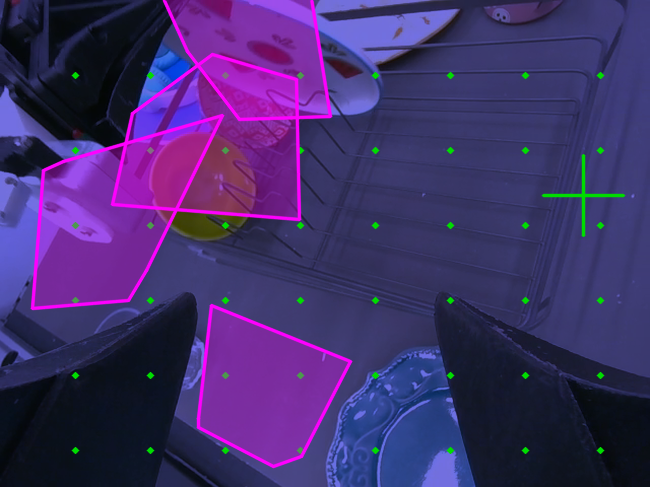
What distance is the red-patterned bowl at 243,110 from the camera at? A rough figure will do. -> 45 cm.
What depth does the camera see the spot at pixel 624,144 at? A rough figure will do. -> 33 cm.
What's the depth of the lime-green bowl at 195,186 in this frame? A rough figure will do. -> 43 cm.
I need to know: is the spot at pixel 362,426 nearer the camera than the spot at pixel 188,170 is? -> Yes.
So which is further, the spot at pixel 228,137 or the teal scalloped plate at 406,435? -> The spot at pixel 228,137.
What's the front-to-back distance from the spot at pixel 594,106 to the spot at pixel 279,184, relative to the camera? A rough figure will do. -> 12 cm.
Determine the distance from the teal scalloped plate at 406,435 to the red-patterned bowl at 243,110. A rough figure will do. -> 37 cm.
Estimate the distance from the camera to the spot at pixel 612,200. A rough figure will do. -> 32 cm.
